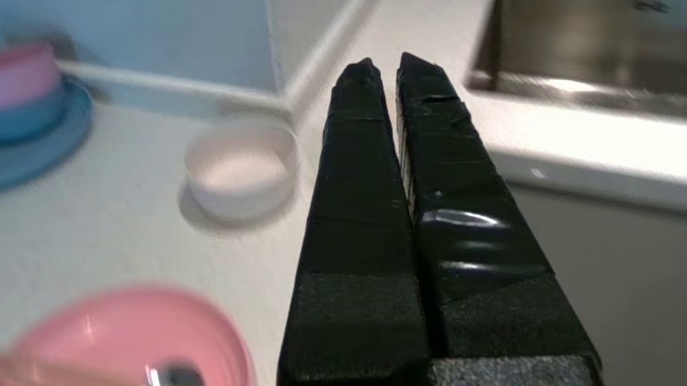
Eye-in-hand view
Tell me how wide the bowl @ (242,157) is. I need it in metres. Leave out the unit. 0.113
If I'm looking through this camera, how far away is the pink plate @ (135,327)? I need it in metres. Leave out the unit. 0.465
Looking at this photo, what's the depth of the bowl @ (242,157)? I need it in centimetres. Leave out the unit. 64.3
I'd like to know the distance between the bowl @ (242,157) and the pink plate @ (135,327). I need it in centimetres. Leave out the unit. 22.1
